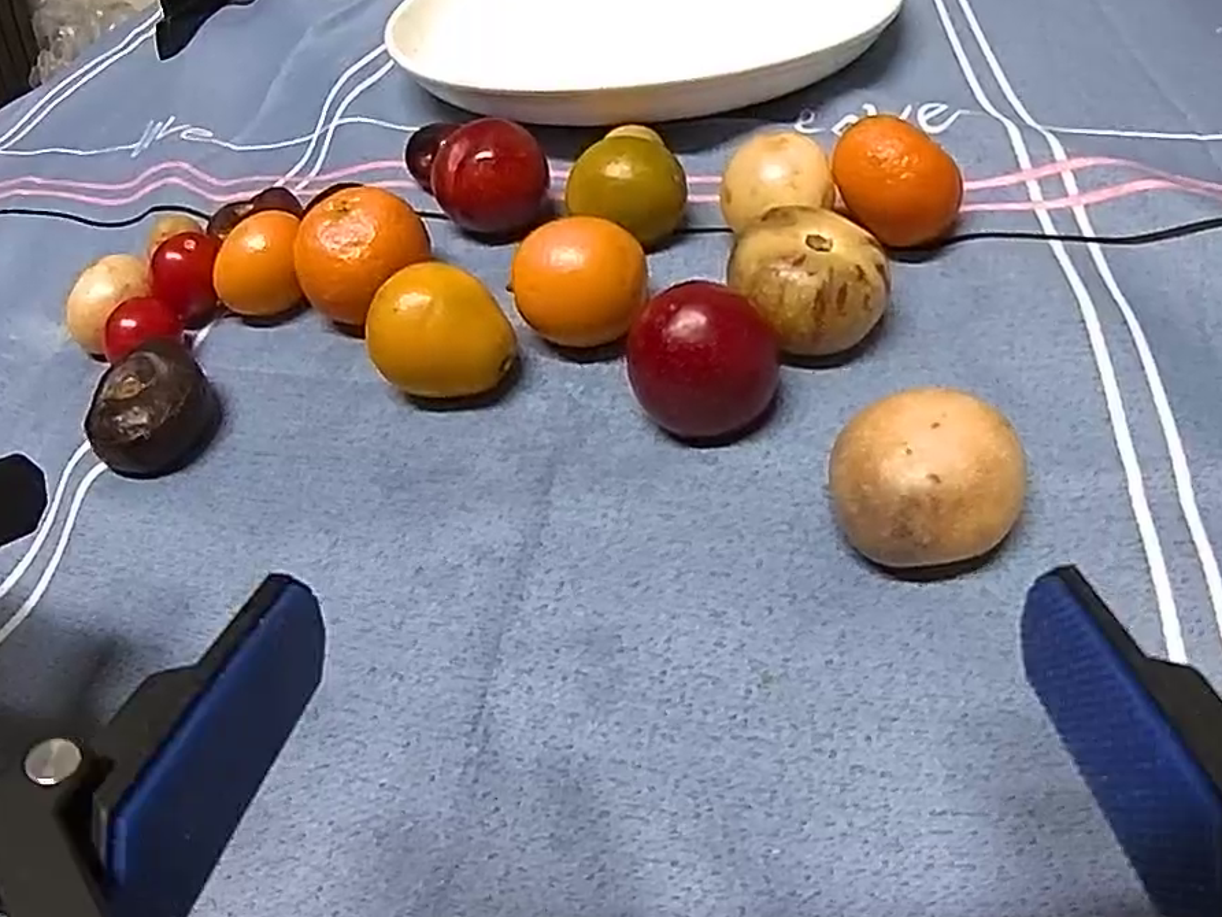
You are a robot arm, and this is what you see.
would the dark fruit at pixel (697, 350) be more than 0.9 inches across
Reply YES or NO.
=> YES
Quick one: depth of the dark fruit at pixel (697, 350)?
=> That's 20.0 centimeters.
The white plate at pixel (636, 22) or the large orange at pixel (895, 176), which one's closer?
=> Should be the large orange.
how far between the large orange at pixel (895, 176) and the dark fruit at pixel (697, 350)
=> Just about 9.3 centimeters.
